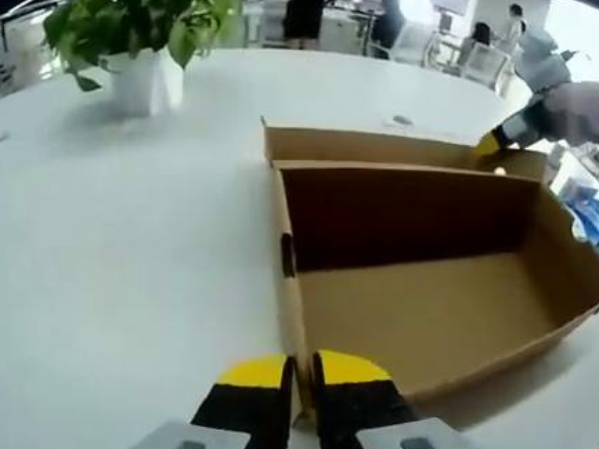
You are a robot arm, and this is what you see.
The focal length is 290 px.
As far as I can tell, the spot at pixel (249, 71) is 65.9 cm from the camera.
As far as I can tell, the spot at pixel (249, 91) is 54.5 cm from the camera.
The spot at pixel (396, 43) lies at a distance from the spot at pixel (421, 98) of about 195.0 cm.
The distance from the camera to the spot at pixel (226, 93) is 53.7 cm.
Of the spot at pixel (240, 249) and the spot at pixel (396, 43), the camera is farther from the spot at pixel (396, 43).
The spot at pixel (421, 98) appears at a camera distance of 63.6 cm.
